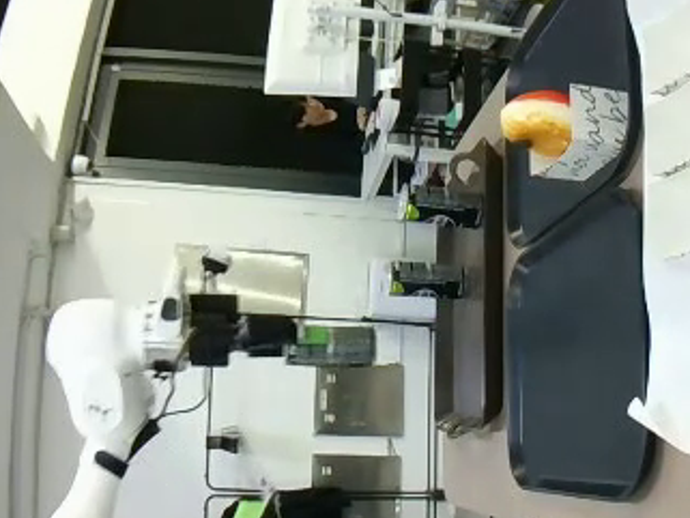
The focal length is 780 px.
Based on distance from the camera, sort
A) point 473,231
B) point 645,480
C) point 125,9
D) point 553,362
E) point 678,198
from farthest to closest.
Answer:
point 125,9
point 473,231
point 553,362
point 645,480
point 678,198

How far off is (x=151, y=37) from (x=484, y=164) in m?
3.794

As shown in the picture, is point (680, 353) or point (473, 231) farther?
point (473, 231)

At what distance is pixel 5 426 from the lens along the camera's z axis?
11.542 feet

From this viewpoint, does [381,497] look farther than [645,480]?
Yes

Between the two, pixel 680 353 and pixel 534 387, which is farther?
pixel 534 387

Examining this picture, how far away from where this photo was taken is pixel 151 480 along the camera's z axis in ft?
13.277

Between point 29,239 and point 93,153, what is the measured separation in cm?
75.3

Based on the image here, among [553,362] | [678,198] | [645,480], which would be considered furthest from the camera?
[553,362]

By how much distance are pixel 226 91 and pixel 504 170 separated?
364.7 centimetres

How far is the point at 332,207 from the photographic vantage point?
14.292 feet

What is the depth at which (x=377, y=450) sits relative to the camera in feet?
13.678

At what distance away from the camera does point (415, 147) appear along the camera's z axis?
3.451m

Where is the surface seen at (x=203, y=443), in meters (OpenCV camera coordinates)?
(-0.778, 0.976, 4.094)

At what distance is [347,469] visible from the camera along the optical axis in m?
4.147

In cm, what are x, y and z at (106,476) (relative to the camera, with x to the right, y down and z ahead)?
(-28.8, 25.0, 87.9)

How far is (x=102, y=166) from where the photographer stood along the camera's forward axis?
14.174 feet

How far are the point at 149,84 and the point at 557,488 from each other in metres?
4.087

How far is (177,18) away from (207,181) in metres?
0.990

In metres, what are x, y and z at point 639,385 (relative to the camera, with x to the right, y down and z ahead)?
(0.224, 0.097, 0.564)

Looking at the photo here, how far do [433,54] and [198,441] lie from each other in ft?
7.619

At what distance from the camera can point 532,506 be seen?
2.692ft

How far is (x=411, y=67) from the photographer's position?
3.307 metres
